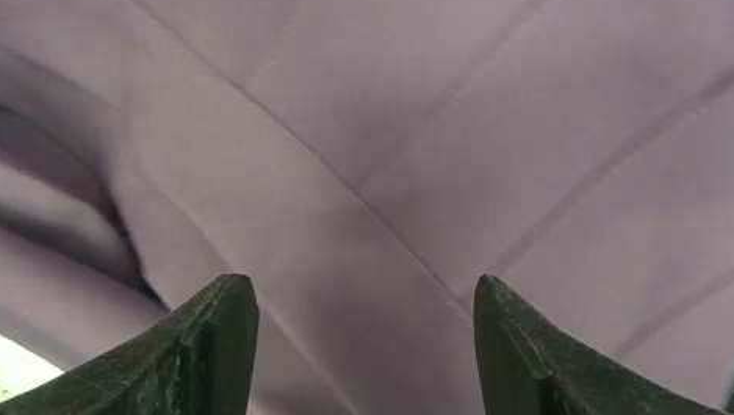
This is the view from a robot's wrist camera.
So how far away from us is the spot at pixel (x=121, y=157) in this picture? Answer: 0.202 m.
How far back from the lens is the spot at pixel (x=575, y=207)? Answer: 0.181 m.
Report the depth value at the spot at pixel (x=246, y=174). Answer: 0.186 m.
